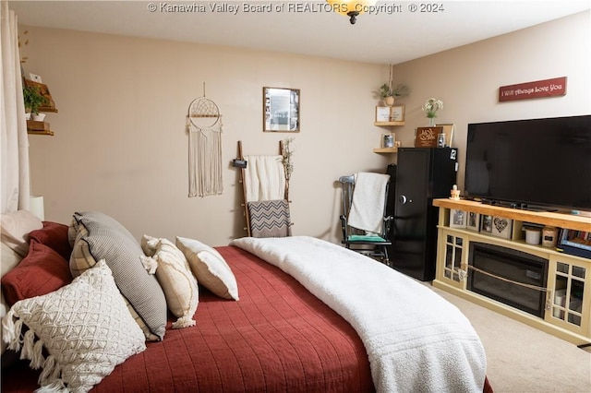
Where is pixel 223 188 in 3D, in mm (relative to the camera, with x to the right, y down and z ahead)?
(-801, -87, 4617)

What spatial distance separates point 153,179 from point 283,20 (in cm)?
203

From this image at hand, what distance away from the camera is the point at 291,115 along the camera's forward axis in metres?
4.87

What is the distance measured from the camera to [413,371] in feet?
5.19

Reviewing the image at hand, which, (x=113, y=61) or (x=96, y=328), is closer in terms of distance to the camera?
(x=96, y=328)

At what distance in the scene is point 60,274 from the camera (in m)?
1.63

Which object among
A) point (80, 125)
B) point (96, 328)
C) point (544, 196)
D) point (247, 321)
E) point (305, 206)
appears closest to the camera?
point (96, 328)

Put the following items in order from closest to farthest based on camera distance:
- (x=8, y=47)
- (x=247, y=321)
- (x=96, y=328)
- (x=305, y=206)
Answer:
(x=96, y=328)
(x=247, y=321)
(x=8, y=47)
(x=305, y=206)

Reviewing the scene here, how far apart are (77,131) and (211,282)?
2.75 meters

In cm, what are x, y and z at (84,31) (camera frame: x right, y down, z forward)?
(-198, -154, 391)

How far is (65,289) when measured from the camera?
4.67 ft

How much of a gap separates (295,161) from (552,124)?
261cm

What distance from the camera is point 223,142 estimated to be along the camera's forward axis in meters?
4.56

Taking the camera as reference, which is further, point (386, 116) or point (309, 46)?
point (386, 116)

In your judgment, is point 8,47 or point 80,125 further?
point 80,125

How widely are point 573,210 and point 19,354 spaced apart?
3666mm

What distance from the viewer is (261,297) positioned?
208 centimetres

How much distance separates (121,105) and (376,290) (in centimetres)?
326

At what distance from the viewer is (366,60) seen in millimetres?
5055

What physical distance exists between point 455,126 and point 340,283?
10.0 ft

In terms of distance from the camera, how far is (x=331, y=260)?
255 centimetres

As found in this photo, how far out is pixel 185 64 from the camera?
4.32 m

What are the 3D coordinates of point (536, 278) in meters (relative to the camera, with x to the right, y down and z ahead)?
(1.89, 0.64, 3.27)
